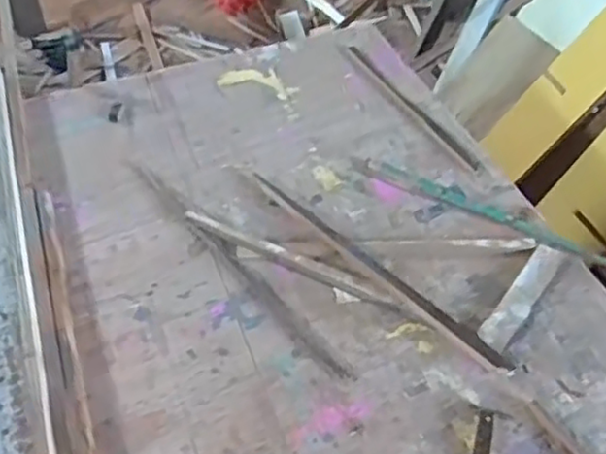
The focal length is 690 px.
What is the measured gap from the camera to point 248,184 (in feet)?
3.372

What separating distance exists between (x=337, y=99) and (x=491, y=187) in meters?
0.347

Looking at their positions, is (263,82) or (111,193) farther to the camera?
(263,82)

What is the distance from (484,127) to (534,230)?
131.1 centimetres

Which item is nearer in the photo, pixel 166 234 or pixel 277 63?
pixel 166 234

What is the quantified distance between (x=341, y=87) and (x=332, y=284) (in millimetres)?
480

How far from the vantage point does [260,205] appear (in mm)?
995

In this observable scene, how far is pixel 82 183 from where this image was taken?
1.052 metres

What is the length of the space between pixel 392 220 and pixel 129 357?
1.329 ft

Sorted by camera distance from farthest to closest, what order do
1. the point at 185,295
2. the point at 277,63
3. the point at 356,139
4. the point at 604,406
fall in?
the point at 277,63 → the point at 356,139 → the point at 185,295 → the point at 604,406

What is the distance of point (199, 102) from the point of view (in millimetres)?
1239

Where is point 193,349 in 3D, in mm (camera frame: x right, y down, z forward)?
(-132, 149, 835)

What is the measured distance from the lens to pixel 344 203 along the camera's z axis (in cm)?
102.0

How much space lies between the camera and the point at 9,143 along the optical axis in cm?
112.3

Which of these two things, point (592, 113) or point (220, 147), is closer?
point (220, 147)

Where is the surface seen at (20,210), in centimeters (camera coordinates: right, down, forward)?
(-39.9, -2.2, 99.1)

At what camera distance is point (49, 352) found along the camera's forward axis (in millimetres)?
815

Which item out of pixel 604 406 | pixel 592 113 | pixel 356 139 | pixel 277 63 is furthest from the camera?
pixel 592 113

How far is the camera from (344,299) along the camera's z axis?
88.3 cm

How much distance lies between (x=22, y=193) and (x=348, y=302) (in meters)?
0.509

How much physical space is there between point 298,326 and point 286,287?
0.065 meters

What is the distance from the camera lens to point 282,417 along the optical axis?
0.761 metres

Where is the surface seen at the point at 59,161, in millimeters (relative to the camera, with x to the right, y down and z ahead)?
(-380, -102, 1096)
